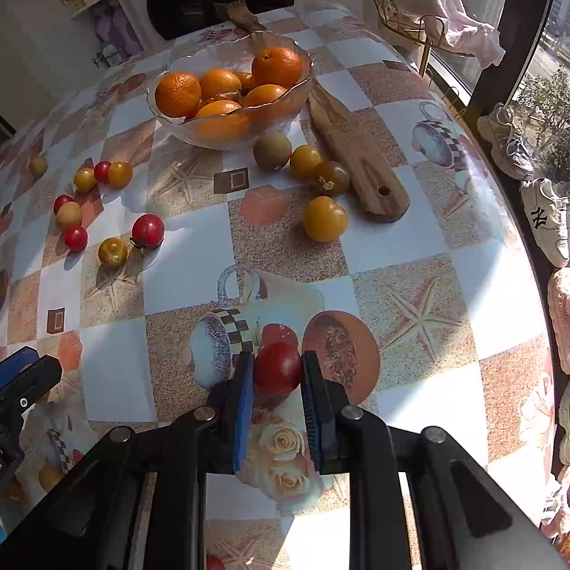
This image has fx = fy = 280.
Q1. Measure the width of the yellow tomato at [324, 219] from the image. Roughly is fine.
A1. 24 millimetres

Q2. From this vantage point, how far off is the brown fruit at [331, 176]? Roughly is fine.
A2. The camera is 149 millimetres from the brown fruit at [331, 176].

